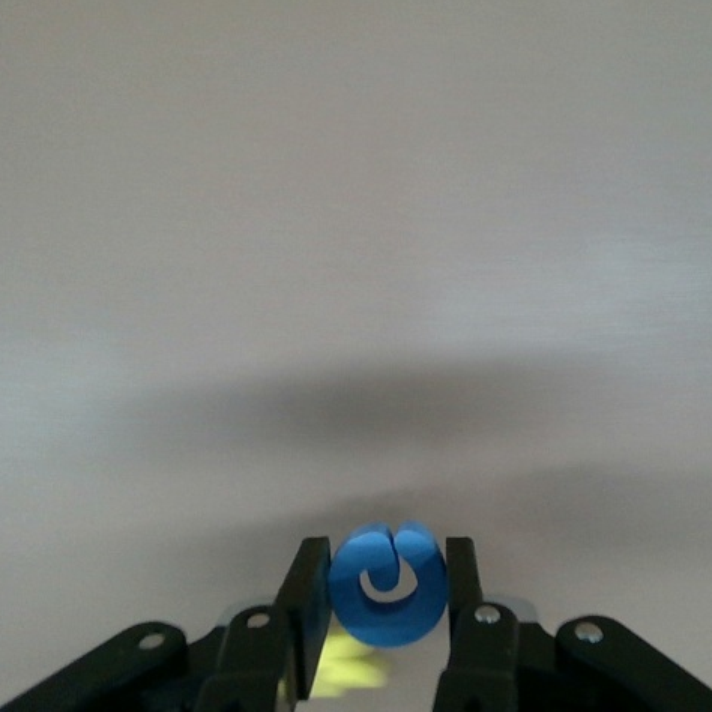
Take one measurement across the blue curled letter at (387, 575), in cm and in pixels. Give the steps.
Actual size ~ 3.1 cm
Opposite edges: (385, 526), (391, 646)
Size in the image = sqrt((391 - 385)**2 + (646 - 526)**2) = 120 px
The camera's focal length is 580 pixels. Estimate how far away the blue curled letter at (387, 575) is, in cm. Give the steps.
Distance from the camera = focal length * actual size / size in the image = 580 * 3.1 / 120 = 15.0 cm
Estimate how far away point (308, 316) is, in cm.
22.3
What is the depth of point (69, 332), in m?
0.23
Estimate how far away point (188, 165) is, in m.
0.23
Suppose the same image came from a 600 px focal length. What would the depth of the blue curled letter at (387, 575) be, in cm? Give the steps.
Distance from the camera = focal length * actual size / size in the image = 600 * 3.1 / 120 = 15.5 cm
